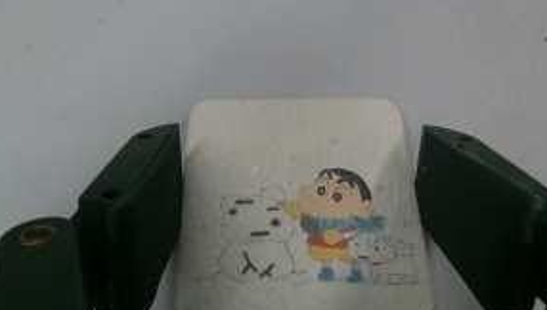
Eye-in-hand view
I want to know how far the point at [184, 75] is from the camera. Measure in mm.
The estimated depth of the point at [184, 75] from the camera is 112 mm.
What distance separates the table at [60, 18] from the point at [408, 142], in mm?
The direct distance between the table at [60, 18] and the point at [408, 142] works out to 103 mm.
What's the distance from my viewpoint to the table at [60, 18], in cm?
Along the camera's viewing axis, the table at [60, 18] is 11.8 cm out.
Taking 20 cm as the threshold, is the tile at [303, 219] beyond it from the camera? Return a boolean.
False
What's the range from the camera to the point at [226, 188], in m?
The camera sees the point at [226, 188] at a depth of 0.089 m.
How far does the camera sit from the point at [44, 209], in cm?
In this image, the depth of the point at [44, 209] is roughly 9.5 cm.
